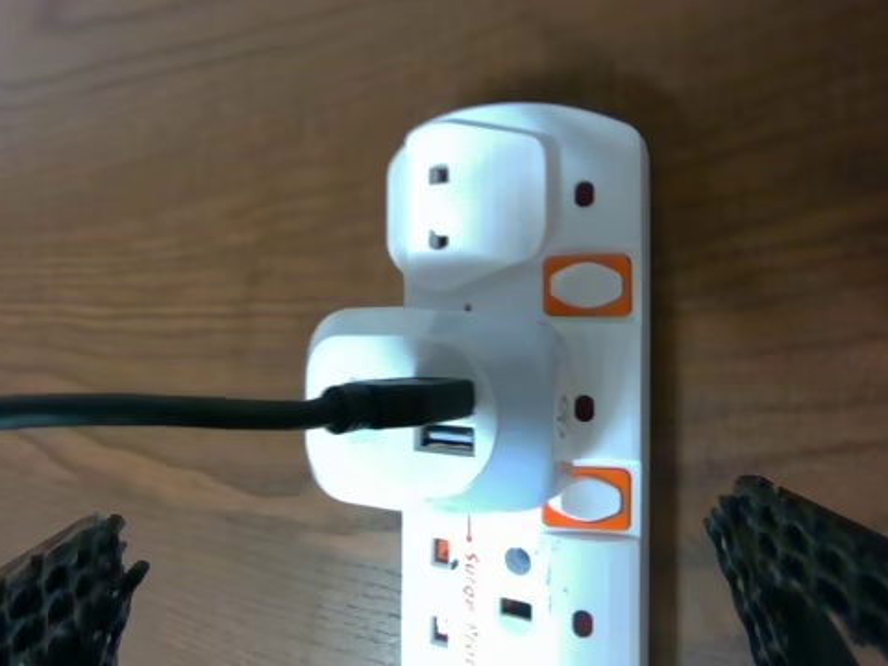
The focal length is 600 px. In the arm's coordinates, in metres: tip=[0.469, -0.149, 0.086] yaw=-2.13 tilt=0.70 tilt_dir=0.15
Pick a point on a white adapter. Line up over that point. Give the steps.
White adapter: at (511, 481)
Going straight down, the gripper lands at: (492, 502)
Gap right in the image ≈ 0.004 m
Gap up in the image ≈ 0.005 m
Image right, in the arm's axes = (cos(yaw), sin(yaw)) = (cos(-2.13), sin(-2.13)) = (-0.531, -0.848)
Image up, in the arm's axes = (-sin(yaw), cos(yaw)) = (0.848, -0.531)
Move = gap right × image right + gap up × image up = 0.004 × (-0.531, -0.848) + 0.005 × (0.848, -0.531) = (0.002, -0.006) m
Target = tip + move = (0.469, -0.149) + (0.002, -0.006) = (0.471, -0.155) m
Length of the move = √(0.002² + (-0.006)²) = 0.006 m
Lined up to begin with (within 0.02 m)? 0.006 < 0.02, so yes
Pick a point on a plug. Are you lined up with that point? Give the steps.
Plug: at (467, 176)
Going straight down, the gripper lands at: (492, 502)
Gap right in the image ≈ -0.016 m
Gap up in the image ≈ 0.083 m
Image right, in the arm's axes = (cos(yaw), sin(yaw)) = (cos(-2.13), sin(-2.13)) = (-0.531, -0.848)
Image up, in the arm's axes = (-sin(yaw), cos(yaw)) = (0.848, -0.531)
Move = gap right × image right + gap up × image up = -0.016 × (-0.531, -0.848) + 0.083 × (0.848, -0.531) = (0.079, -0.031) m
Target = tip + move = (0.469, -0.149) + (0.079, -0.031) = (0.548, -0.180) m
Length of the move = √(0.079² + (-0.031)²) = 0.085 m
Lined up (within 0.02 m)? 0.085 ≥ 0.02, so no
